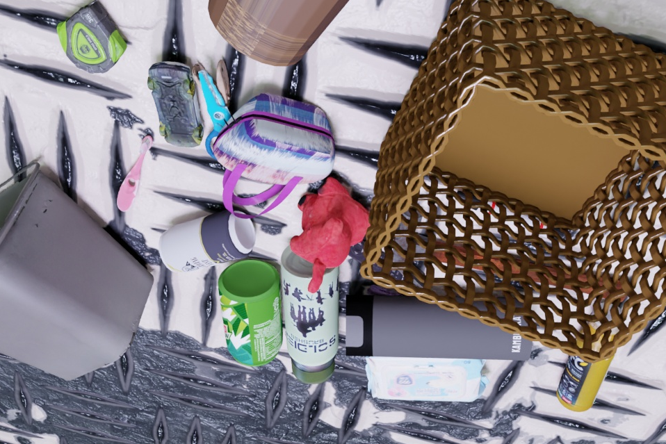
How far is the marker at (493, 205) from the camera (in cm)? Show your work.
Edge pixels: (458, 194), (569, 235)
Real size parallel to the image plane ≈ 14.0 cm
Size in pixels = √((569 − 458)² + (235 − 194)²) = 118 px
Focal length ≈ 640 px
Distance from the camera = focal length × real size ÷ size in pixels = 640 × 14.0 ÷ 118 = 75.9 cm
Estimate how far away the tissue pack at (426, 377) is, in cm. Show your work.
Edge pixels: (367, 378), (488, 381)
Real size parallel to the image plane ≈ 17.6 cm
Size in pixels = √((488 − 367)² + (381 − 378)²) = 121 px
Distance from the camera = focal length × real size ÷ size in pixels = 640 × 17.6 ÷ 121 = 93.1 cm
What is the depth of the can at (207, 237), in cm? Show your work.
Edge pixels: (158, 252), (254, 229)
Real size parallel to the image plane ≈ 12.8 cm
Size in pixels = √((254 − 158)² + (252 − 229)²) = 99 px
Distance from the camera = focal length × real size ÷ size in pixels = 640 × 12.8 ÷ 99 = 82.7 cm
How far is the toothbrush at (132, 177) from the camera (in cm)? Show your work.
Edge pixels: (152, 136), (119, 210)
Real size parallel to the image plane ≈ 10.1 cm
Size in pixels = √((152 − 119)² + (210 − 136)²) = 81 px
Distance from the camera = focal length × real size ÷ size in pixels = 640 × 10.1 ÷ 81 = 79.8 cm
